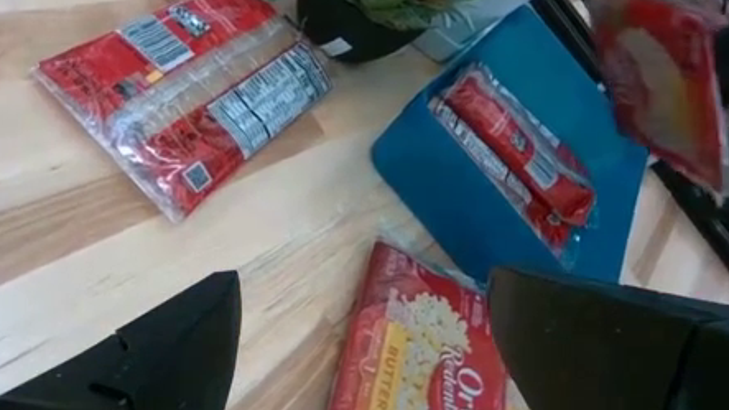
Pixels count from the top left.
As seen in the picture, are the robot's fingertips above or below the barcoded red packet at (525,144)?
Below

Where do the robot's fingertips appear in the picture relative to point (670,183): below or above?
Below

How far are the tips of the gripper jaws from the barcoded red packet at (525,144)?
Approx. 301 mm

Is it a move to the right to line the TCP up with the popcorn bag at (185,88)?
No

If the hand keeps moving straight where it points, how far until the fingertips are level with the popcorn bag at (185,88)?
Approx. 205 mm

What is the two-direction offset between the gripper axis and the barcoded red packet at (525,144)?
Right 137 mm; down 36 mm

